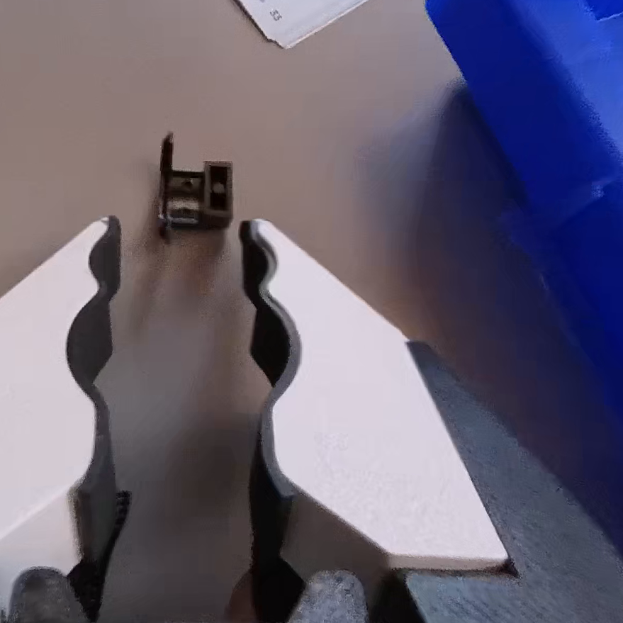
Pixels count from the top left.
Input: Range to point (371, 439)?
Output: Looks like 0.083 m.
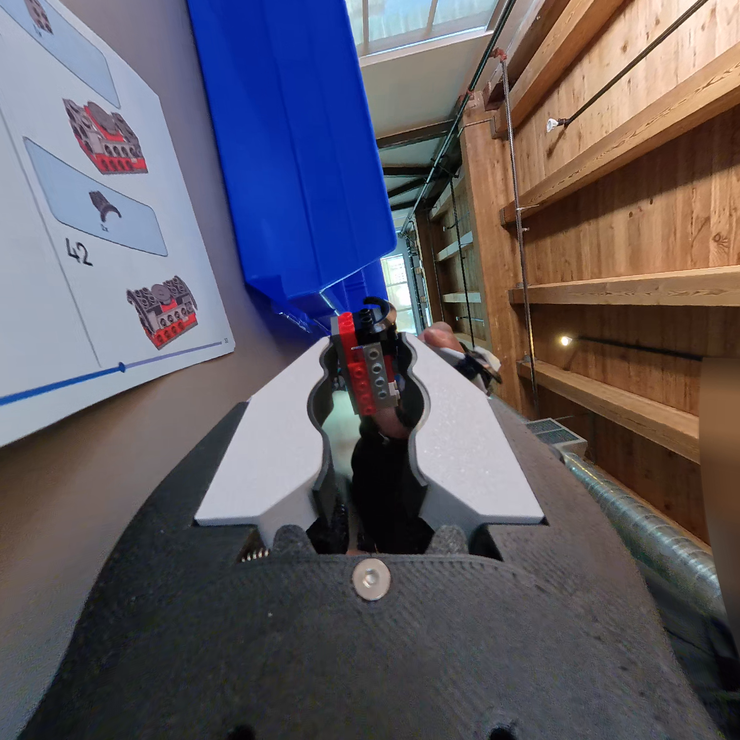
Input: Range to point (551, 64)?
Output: Looks like 3.187 m.
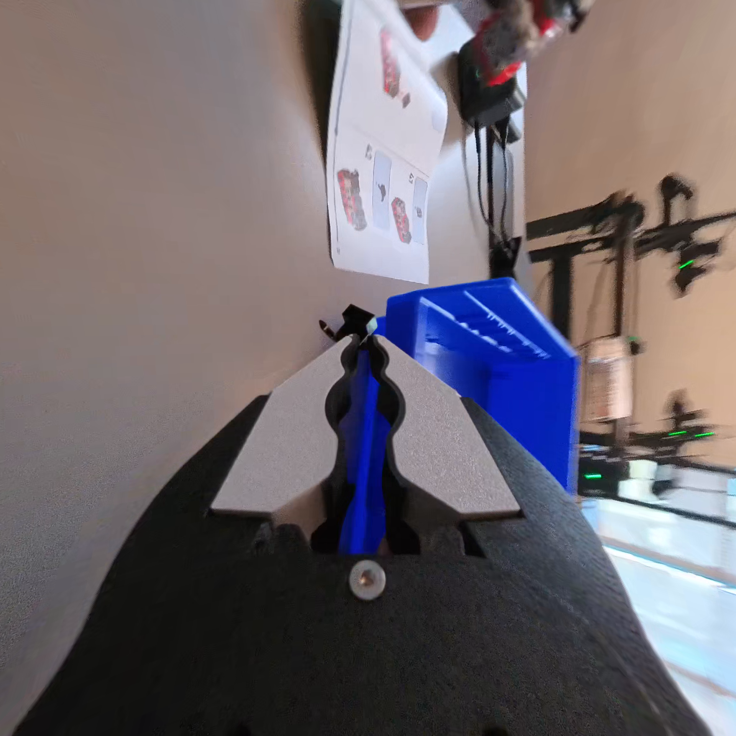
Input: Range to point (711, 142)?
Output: Looks like 1.737 m.
